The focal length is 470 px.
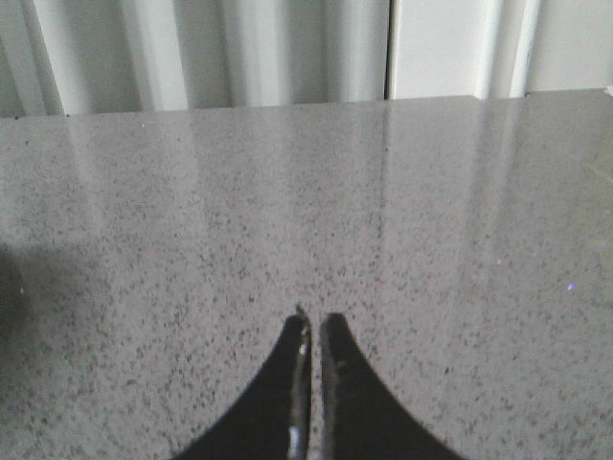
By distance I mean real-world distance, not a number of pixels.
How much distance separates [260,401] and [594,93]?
751mm

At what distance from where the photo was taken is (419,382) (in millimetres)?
210

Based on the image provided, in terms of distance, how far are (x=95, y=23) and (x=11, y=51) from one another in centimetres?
12.1

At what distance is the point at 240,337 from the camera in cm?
23.8

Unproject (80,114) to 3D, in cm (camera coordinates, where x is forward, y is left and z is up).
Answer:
(64.3, 31.2, 14.3)

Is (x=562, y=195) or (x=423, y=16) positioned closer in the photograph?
(x=562, y=195)

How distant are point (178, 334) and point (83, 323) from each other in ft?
0.18

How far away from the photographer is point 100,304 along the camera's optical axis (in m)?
0.27

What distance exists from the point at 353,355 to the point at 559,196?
0.35m

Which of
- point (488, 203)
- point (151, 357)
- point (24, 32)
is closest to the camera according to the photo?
point (151, 357)

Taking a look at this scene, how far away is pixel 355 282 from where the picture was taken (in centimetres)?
27.9

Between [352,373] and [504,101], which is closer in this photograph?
[352,373]

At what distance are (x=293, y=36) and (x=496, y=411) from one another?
0.53m

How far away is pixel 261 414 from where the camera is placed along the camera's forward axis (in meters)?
0.07

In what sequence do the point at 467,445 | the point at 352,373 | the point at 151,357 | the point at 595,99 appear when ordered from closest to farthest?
the point at 352,373, the point at 467,445, the point at 151,357, the point at 595,99

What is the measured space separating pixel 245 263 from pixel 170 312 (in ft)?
0.20

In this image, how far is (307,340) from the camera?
0.327 ft

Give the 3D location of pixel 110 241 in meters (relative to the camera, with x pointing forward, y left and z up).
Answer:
(0.329, 0.139, -0.015)

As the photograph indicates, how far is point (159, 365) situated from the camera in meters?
0.22

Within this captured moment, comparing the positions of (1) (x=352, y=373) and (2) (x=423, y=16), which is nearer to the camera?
(1) (x=352, y=373)

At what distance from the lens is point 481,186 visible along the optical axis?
399 mm

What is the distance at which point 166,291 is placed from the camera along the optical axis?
0.27m

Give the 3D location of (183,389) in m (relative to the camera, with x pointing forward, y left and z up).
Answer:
(0.209, 0.056, -0.075)
